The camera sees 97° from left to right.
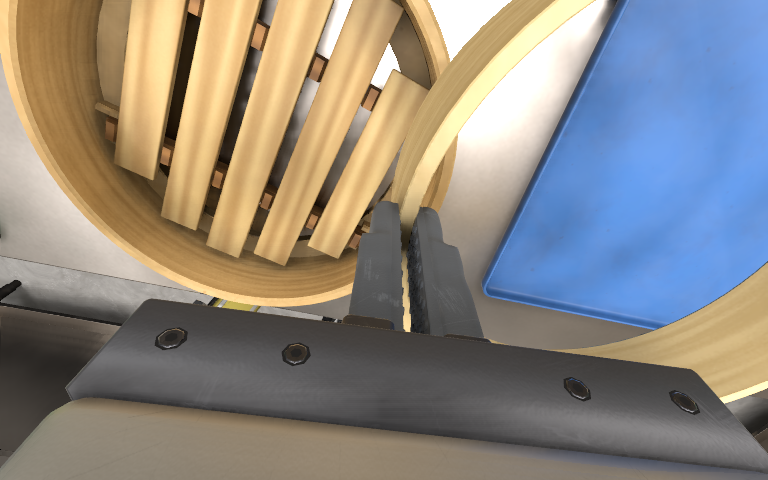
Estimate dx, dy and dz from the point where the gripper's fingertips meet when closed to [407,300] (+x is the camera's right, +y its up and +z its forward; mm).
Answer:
(3, -36, 8)

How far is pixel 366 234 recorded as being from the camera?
11.9cm

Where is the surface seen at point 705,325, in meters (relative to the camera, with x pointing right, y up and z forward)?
(0.214, -0.057, 0.228)

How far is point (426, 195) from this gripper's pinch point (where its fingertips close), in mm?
96

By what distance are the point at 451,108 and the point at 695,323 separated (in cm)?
24.4

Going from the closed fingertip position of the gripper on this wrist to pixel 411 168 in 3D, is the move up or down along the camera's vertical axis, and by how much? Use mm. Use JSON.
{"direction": "up", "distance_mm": 21}

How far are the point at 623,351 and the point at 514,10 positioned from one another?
239 mm

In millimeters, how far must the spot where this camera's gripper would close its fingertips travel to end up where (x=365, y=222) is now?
152

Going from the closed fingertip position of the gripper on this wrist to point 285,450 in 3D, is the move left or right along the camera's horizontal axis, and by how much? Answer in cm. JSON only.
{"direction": "left", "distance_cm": 2.1}

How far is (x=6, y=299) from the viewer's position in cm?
148.2

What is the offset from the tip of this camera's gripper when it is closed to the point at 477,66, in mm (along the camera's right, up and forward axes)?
(23, 52, -37)

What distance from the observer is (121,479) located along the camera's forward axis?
3.9cm

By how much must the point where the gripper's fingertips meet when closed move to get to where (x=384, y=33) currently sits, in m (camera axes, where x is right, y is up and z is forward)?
(-0.008, 0.122, 0.061)

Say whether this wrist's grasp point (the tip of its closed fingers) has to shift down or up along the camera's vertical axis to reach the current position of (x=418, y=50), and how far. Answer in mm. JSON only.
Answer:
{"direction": "up", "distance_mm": 122}

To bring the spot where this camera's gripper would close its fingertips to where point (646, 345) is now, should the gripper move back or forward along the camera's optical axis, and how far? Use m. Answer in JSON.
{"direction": "forward", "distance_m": 0.090}

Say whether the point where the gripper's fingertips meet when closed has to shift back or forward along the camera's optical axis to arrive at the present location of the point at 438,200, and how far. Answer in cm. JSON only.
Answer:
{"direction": "forward", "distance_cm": 7.4}

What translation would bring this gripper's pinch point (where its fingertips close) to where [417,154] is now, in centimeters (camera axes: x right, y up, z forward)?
(0.5, 2.6, -1.9)

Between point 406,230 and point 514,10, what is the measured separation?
9.1cm

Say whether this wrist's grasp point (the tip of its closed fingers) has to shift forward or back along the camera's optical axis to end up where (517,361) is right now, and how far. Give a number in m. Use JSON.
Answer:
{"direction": "back", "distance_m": 0.088}

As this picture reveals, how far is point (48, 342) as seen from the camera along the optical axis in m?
1.294
